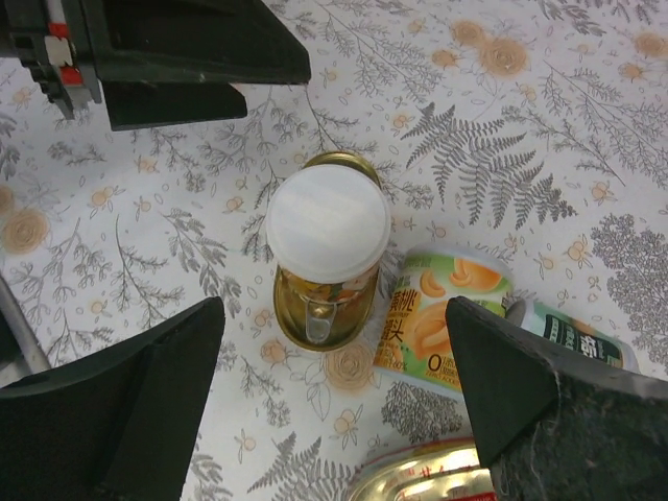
To find the oval gold tin at column 439, row 470 in a copy of this photo flipped top-to-bottom, should you look on the left or right?
right
Would a gripper starting at the right edge of the image have less or more risk of hitting the oval gold tin at column 439, row 470 than one at the left edge?
more
